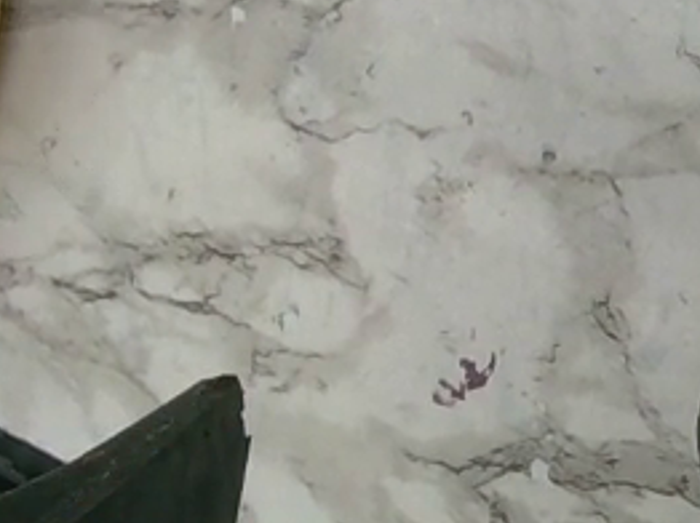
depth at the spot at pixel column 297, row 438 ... 34.5 centimetres
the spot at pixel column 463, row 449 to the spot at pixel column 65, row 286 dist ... 16.3 centimetres
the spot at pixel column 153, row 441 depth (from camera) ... 12.3 centimetres
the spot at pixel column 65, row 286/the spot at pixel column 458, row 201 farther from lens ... the spot at pixel column 65, row 286
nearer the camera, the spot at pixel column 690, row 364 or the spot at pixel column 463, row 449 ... the spot at pixel column 690, row 364
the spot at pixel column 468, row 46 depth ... 29.0 centimetres
